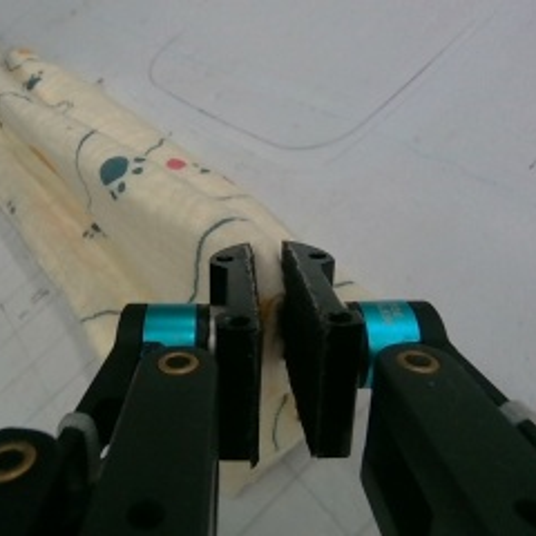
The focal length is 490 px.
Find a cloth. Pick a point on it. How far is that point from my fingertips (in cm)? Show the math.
Where the fingertips would meet: pixel (254, 295), depth ≈ 11.2 cm
Cloth: pixel (126, 213), depth ≈ 16.4 cm
Forward = object depth - fingertip depth = 16.4 - 11.2 = 5.2 cm
Right of the fingertips ≈ -3.9 cm
Down from the fingertips ≈ -2.5 cm
Total distance = √(forward² + right² + down²) = √(5.2² + (-3.9)² + (-2.5)²) = 7.0 cm
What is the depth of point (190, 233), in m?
0.128
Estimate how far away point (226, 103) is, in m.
0.227
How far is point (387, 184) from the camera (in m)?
0.168
